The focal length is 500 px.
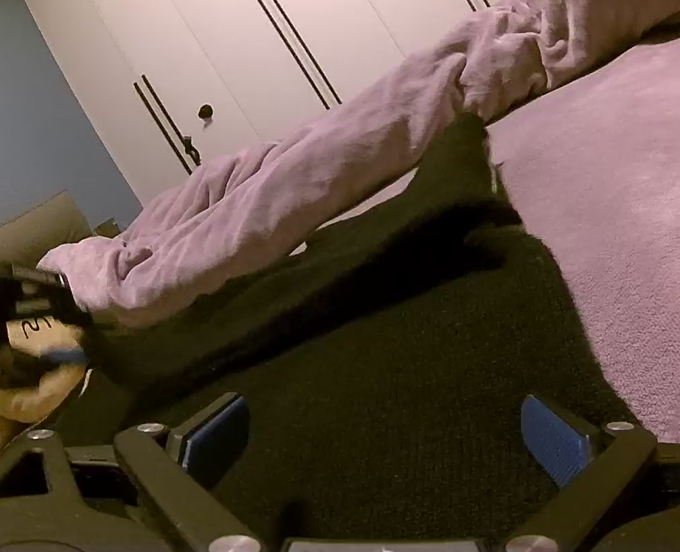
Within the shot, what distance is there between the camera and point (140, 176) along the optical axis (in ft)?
8.576

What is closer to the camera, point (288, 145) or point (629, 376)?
point (629, 376)

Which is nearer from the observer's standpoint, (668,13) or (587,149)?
(587,149)

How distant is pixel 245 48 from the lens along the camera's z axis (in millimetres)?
2213

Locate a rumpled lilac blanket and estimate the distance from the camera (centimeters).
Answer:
[308, 163], 68.5 centimeters

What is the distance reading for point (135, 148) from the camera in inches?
100.57

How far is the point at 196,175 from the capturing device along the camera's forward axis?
1181 mm

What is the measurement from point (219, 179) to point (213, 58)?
1485 mm

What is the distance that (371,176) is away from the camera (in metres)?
0.674

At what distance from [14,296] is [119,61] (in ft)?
8.366

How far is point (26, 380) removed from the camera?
0.341 meters

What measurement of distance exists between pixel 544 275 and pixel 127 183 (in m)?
2.808

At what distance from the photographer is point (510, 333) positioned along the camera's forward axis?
0.554ft

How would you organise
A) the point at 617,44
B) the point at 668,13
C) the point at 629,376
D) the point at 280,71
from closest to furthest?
the point at 629,376
the point at 668,13
the point at 617,44
the point at 280,71

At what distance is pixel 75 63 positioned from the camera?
8.033 ft

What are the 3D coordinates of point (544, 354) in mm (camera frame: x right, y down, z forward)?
(65, 25, 151)

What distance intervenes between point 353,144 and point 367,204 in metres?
0.086

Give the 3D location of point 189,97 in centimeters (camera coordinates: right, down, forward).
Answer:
(-77.0, -89.9, 237.4)

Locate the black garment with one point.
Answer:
(377,366)
